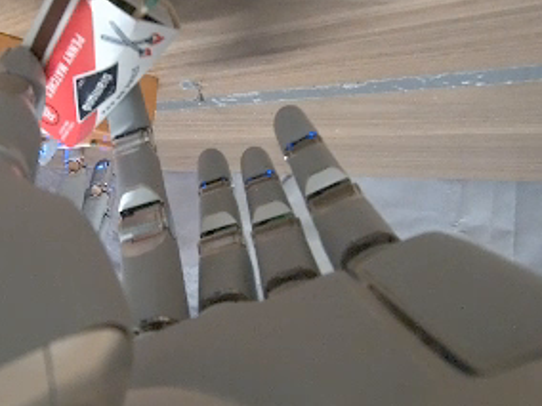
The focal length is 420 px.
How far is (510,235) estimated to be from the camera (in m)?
0.46

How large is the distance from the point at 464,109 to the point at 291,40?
0.416 ft

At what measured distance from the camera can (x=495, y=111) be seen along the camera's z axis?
282mm

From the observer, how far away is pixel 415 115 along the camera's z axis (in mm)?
295

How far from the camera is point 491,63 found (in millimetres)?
221

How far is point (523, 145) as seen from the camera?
0.35 meters

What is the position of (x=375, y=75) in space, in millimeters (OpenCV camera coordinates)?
(49, -60, 238)

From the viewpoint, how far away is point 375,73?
236 millimetres

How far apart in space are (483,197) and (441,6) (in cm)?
33.3

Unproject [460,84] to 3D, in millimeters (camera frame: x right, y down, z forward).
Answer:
(90, -55, 247)

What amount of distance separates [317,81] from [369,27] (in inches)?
2.40

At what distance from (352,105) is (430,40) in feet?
0.28

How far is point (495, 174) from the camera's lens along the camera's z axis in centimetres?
44.1

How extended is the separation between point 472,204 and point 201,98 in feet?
1.02

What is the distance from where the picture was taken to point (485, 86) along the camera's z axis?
0.814 feet

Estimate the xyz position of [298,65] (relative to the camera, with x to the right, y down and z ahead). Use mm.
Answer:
(12, -65, 229)

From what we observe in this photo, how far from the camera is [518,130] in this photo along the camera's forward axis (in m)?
0.32
